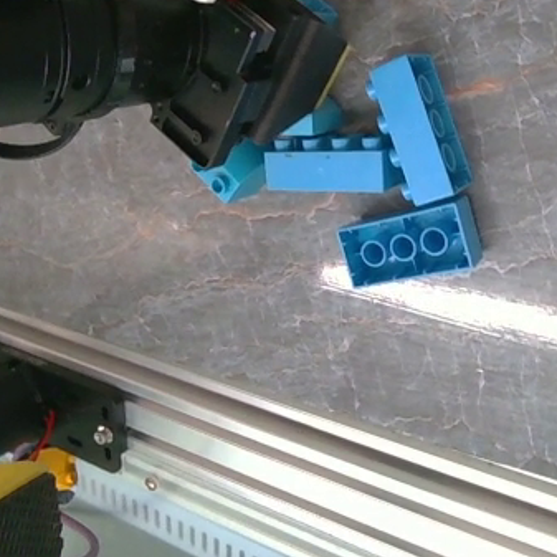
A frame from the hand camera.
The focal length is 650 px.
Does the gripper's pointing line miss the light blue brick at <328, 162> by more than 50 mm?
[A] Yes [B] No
B
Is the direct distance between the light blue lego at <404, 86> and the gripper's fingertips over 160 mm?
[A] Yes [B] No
A
